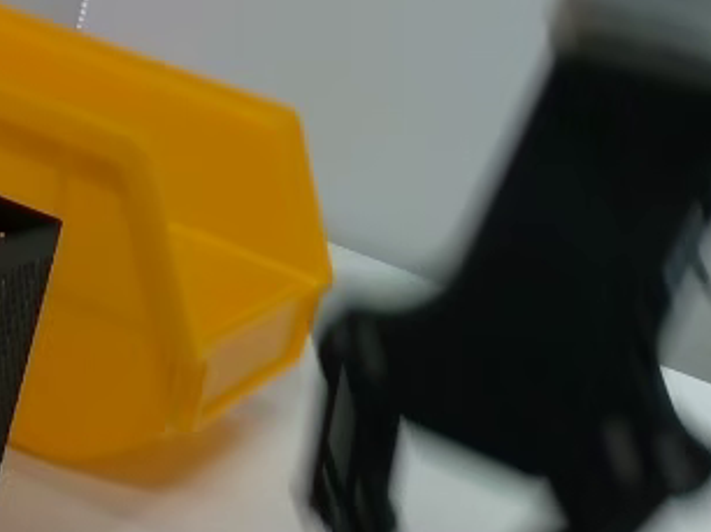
Input: Estimate the camera's range to the spot at x=291, y=261. Use cm. Number only.
Output: 55.4
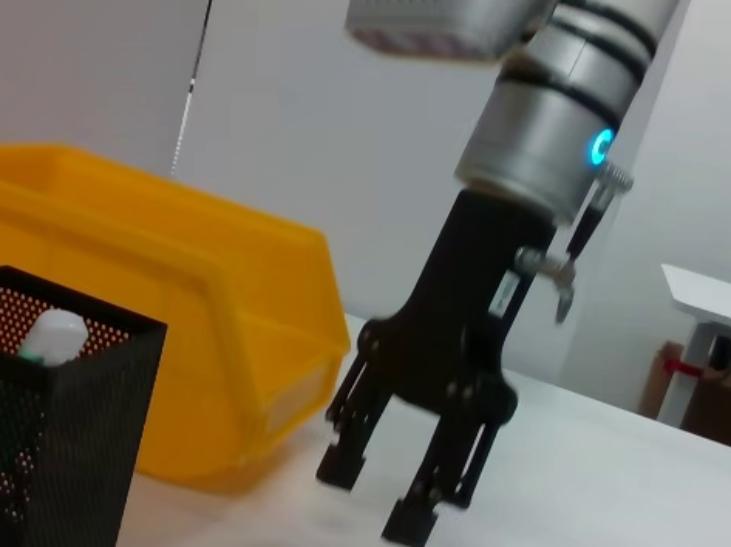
Input: Estimate the camera's range to the spot at x=524, y=459. Use cm. Number only.
Output: 61.3
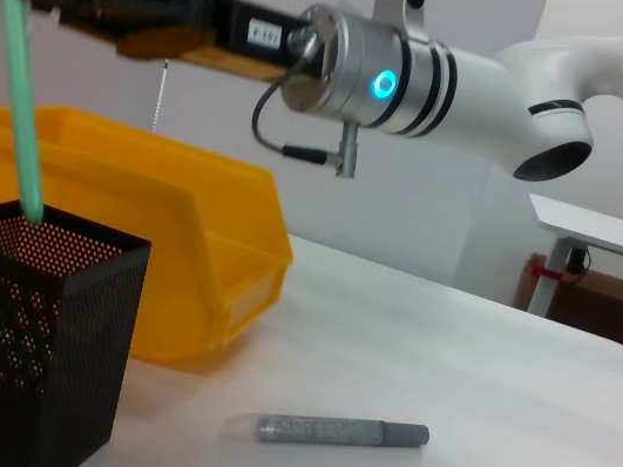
Input: Estimate the camera's range to the trash can at x=108, y=146. Use cm. Number only.
Output: 55.6
